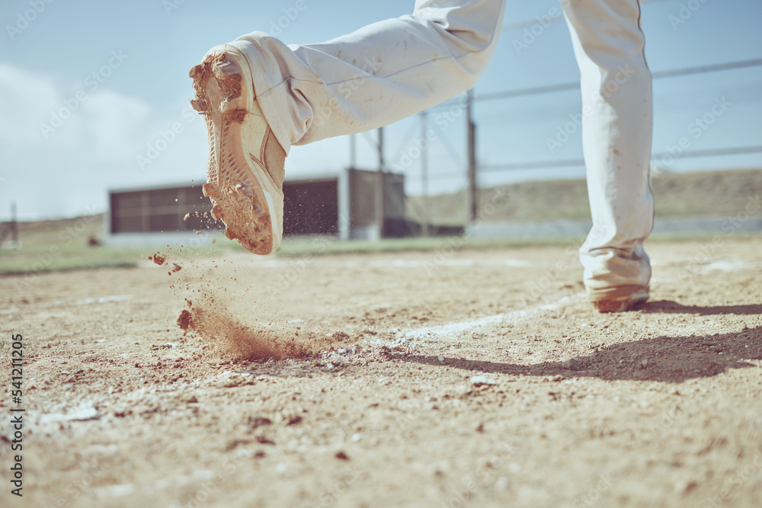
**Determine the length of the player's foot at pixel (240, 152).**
Approx. 28.5 cm

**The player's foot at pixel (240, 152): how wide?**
Approx. 9.7 cm

